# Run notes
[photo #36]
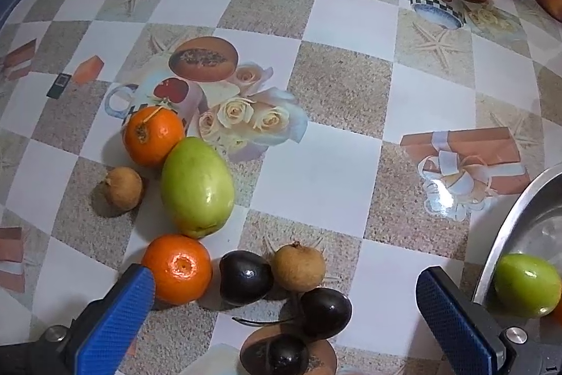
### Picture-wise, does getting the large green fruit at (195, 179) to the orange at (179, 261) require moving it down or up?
down

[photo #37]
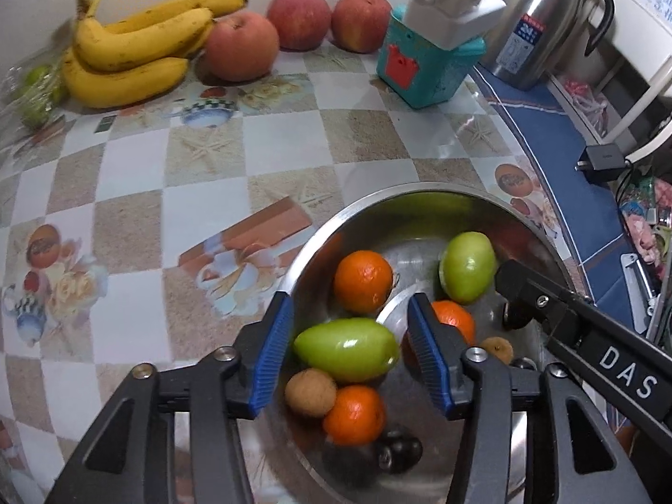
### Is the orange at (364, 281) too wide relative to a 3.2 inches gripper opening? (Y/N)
N

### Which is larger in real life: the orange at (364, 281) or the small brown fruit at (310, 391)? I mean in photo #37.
the orange

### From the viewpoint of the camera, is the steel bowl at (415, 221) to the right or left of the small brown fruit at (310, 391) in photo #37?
right

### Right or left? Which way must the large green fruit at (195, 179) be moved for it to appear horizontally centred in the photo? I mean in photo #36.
right

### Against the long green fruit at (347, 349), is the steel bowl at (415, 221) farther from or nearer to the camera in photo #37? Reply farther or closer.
farther

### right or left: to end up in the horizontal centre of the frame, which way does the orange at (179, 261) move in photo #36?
right

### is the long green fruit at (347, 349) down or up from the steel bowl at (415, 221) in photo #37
down

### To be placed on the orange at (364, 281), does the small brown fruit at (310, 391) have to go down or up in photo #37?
up

